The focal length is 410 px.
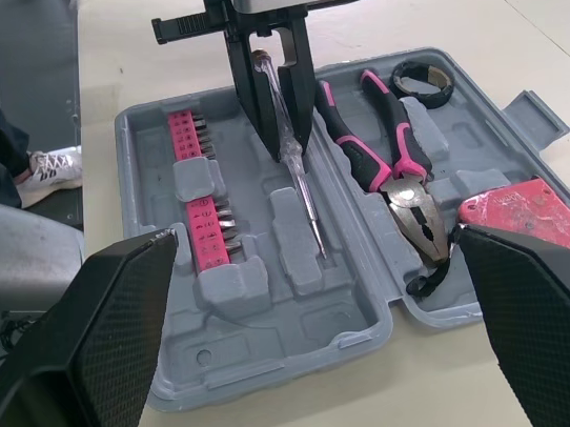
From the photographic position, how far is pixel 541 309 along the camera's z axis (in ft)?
0.23

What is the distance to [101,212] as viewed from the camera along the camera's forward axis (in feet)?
0.81

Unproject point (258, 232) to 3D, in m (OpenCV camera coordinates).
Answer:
(-0.015, 0.011, 0.231)

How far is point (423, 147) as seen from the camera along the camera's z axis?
10.19 inches

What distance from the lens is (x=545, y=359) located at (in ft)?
0.23

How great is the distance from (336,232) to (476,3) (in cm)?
30.9

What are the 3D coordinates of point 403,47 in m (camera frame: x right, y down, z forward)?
(0.099, -0.139, 0.343)

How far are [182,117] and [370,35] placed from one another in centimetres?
18.7

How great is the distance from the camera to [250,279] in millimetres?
209

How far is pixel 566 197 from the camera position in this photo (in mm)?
231

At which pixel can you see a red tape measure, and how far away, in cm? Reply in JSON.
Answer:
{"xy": [523, 219], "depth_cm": 22.0}

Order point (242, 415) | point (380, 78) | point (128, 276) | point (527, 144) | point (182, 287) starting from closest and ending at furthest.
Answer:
1. point (128, 276)
2. point (242, 415)
3. point (182, 287)
4. point (527, 144)
5. point (380, 78)

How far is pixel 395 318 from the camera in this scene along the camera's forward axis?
209 mm

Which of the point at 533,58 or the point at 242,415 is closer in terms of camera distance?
the point at 242,415

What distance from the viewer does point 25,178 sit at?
1.04 metres

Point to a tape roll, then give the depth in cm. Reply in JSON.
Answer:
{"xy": [420, 79], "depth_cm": 31.0}

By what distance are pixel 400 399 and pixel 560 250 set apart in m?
0.14

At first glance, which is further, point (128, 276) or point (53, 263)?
point (53, 263)
